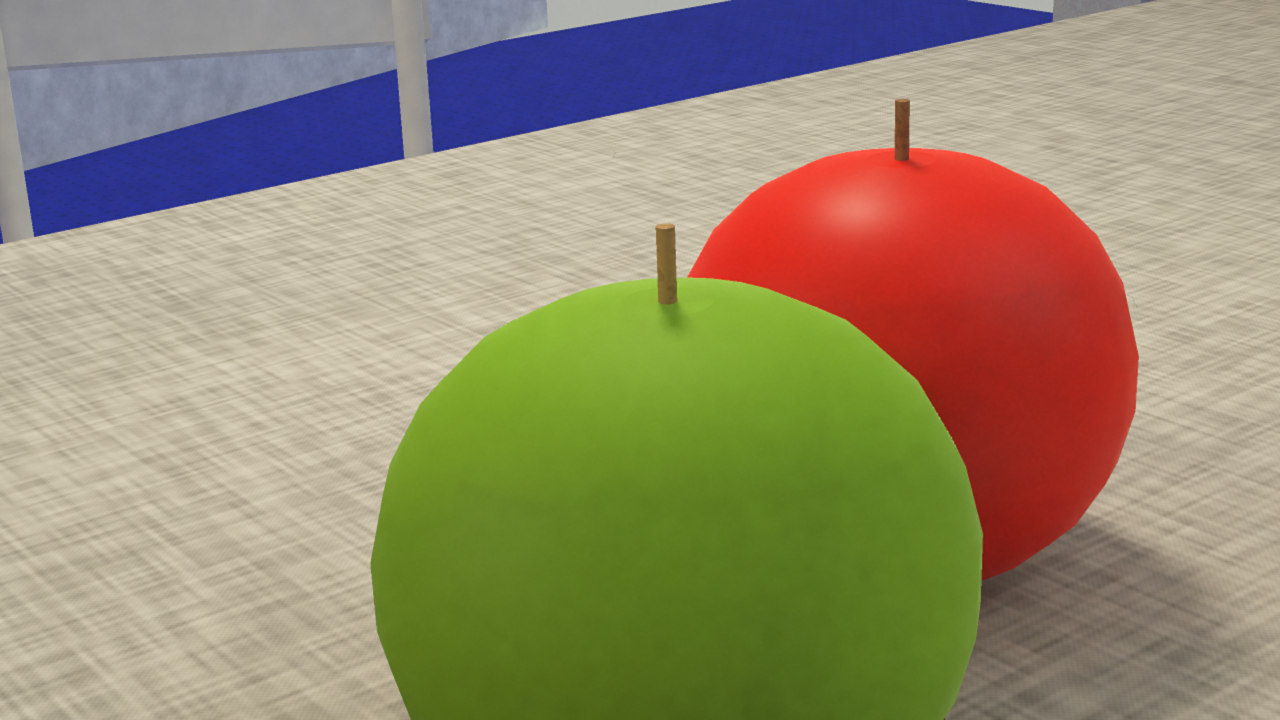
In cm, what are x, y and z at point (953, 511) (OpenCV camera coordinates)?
(4.0, 1.9, 23.6)

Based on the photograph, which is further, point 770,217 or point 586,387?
point 770,217

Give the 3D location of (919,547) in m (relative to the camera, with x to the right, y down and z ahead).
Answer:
(0.034, 0.023, 0.228)

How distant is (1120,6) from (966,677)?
4.147 ft

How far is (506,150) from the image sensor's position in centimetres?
65.0

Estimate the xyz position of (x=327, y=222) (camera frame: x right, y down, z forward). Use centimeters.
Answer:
(-9.6, -4.2, 57.3)

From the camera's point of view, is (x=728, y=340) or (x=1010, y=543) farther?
(x=1010, y=543)

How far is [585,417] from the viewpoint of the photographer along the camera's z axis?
0.736 ft

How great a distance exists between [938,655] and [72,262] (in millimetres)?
376

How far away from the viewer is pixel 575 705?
22.0 cm

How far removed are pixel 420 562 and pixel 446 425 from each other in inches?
0.70

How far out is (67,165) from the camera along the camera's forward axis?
4.255 metres

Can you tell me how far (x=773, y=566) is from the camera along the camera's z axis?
0.217m

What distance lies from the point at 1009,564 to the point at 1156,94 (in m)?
0.420

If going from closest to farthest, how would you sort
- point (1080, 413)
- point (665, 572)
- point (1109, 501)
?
point (665, 572)
point (1080, 413)
point (1109, 501)

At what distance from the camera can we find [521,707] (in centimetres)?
22.3

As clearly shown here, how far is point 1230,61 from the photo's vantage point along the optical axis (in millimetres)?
744

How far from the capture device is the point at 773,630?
217 millimetres

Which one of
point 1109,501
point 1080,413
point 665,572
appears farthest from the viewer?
point 1109,501

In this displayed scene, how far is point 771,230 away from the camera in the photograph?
30.9 centimetres

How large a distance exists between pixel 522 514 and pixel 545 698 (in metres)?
0.022

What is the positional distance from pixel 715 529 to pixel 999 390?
9.1 cm
